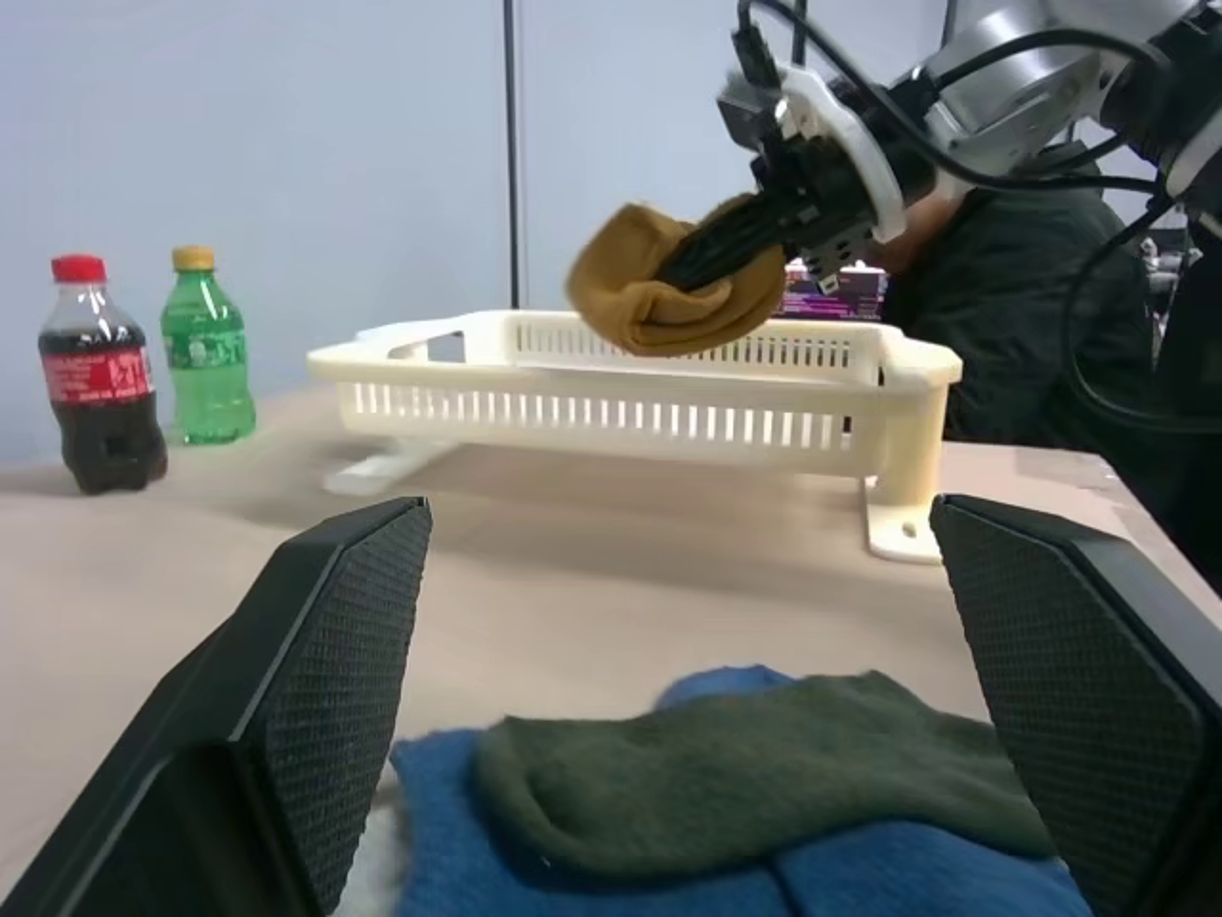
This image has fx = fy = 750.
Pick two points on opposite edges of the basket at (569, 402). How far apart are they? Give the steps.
True span: about 36.7 cm
Edge pixels: (310, 370), (939, 449)
Span in the image = sqrt((939 - 310)^2 + (449 - 370)^2) = 634 px
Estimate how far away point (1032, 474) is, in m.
0.514
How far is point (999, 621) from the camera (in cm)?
8.6
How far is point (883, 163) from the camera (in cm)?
31.5
